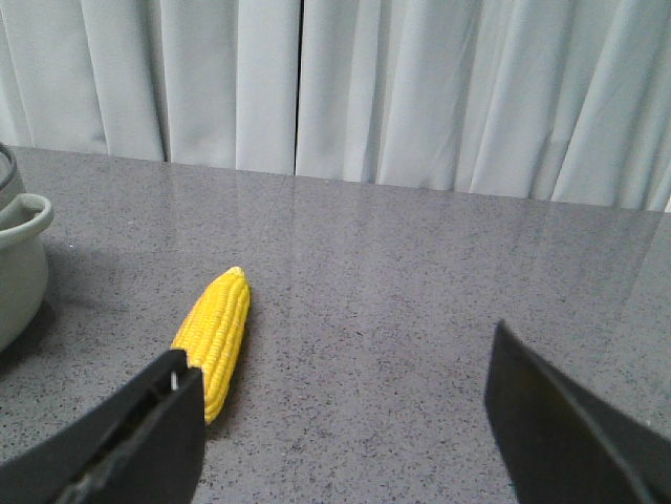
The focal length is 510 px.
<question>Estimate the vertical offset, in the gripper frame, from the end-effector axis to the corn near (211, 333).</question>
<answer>0.128 meters down</answer>
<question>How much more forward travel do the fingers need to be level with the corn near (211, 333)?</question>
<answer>0.235 meters</answer>
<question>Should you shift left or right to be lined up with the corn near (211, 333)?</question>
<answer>left</answer>
